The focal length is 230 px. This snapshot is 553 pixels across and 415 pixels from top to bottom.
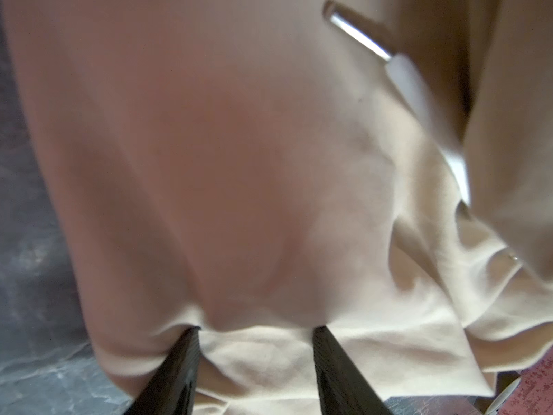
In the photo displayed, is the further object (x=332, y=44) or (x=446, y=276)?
(x=446, y=276)

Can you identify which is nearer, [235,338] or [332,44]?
[332,44]

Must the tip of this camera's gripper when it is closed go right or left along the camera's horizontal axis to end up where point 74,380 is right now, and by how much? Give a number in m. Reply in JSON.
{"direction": "left", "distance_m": 0.063}

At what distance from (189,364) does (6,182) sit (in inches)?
2.80

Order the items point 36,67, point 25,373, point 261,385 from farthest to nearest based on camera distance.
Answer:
point 261,385 → point 25,373 → point 36,67

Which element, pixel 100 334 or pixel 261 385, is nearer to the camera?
pixel 100 334

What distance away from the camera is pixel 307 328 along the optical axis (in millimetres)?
95

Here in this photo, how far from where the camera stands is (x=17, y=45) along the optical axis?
0.143 feet

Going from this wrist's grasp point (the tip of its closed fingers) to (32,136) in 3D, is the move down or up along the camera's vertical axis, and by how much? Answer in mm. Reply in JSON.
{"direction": "up", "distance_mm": 66}

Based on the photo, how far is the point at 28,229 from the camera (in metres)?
0.06

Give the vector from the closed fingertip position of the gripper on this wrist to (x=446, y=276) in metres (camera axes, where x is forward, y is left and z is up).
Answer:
(0.013, -0.082, 0.023)

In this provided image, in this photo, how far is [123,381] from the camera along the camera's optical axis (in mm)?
77

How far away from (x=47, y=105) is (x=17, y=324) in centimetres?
6.1

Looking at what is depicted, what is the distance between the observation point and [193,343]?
0.267 ft

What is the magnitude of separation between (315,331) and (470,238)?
67 mm

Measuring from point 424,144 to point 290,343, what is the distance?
0.09m

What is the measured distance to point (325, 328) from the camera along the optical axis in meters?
0.09

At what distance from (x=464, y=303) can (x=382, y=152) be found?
0.299 ft

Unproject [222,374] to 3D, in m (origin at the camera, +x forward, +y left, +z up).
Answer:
(0.098, 0.023, -0.066)

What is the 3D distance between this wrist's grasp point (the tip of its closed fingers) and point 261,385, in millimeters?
26

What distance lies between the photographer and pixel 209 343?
8.9 centimetres

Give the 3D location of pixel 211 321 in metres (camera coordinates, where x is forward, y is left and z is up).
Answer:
(0.080, 0.023, -0.037)

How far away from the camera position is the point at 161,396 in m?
0.06

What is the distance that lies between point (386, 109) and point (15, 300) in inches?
4.55

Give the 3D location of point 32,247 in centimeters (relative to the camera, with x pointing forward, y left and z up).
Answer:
(5.7, 6.6, -1.0)

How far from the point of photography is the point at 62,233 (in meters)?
0.06

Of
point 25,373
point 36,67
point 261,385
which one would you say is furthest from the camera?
point 261,385
